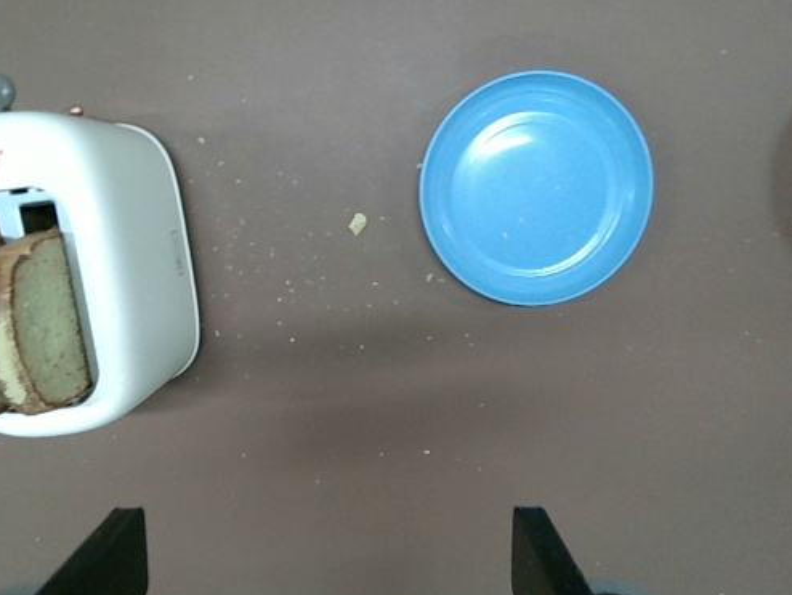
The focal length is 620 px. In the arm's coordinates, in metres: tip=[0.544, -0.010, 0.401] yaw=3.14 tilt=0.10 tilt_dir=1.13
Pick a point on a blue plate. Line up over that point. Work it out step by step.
Blue plate: at (537, 174)
Where the gripper would land: (378, 274)
Gap right in the image ≈ 0.141 m
Gap up in the image ≈ 0.086 m
Image right, in the arm's axes = (cos(yaw), sin(yaw)) = (cos(3.14), sin(3.14)) = (-1.000, 0.002)
Image up, in the arm's axes = (-sin(yaw), cos(yaw)) = (-0.002, -1.000)
Move = gap right × image right + gap up × image up = 0.141 × (-1.000, 0.002) + 0.086 × (-0.002, -1.000) = (-0.141, -0.086) m
Goal = tip + move = (0.544, -0.010) + (-0.141, -0.086) = (0.403, -0.096) m
Distance to move = √((-0.141)² + (-0.086)²) = 0.165 m
Lined up already (within 0.02 m)? 0.165 ≥ 0.02, so no
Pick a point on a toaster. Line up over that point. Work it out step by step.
Toaster: at (18, 174)
Where the gripper would land: (378, 274)
Gap right in the image ≈ -0.226 m
Gap up in the image ≈ 0.096 m
Image right, in the arm's axes = (cos(yaw), sin(yaw)) = (cos(3.14), sin(3.14)) = (-1.000, 0.002)
Image up, in the arm's axes = (-sin(yaw), cos(yaw)) = (-0.002, -1.000)
Move = gap right × image right + gap up × image up = -0.226 × (-1.000, 0.002) + 0.096 × (-0.002, -1.000) = (0.226, -0.096) m
Goal = tip + move = (0.544, -0.010) + (0.226, -0.096) = (0.770, -0.106) m
Distance to move = √(0.226² + (-0.096)²) = 0.246 m
Lined up already (within 0.02 m)? 0.246 ≥ 0.02, so no
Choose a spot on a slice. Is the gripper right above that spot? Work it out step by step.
Slice: at (24, 287)
Where the gripper would land: (378, 274)
Gap right in the image ≈ -0.200 m
Gap up in the image ≈ 0.030 m (as if seen from straight overhead; perspective puts the point's pixel below the landing spot)
Image right, in the arm's axes = (cos(yaw), sin(yaw)) = (cos(3.14), sin(3.14)) = (-1.000, 0.002)
Image up, in the arm's axes = (-sin(yaw), cos(yaw)) = (-0.002, -1.000)
Move = gap right × image right + gap up × image up = -0.200 × (-1.000, 0.002) + 0.030 × (-0.002, -1.000) = (0.200, -0.030) m
Goal = tip + move = (0.544, -0.010) + (0.200, -0.030) = (0.744, -0.040) m
Distance to move = √(0.200² + (-0.030)²) = 0.202 m
Lined up (within 0.02 m)? 0.202 ≥ 0.02, so no
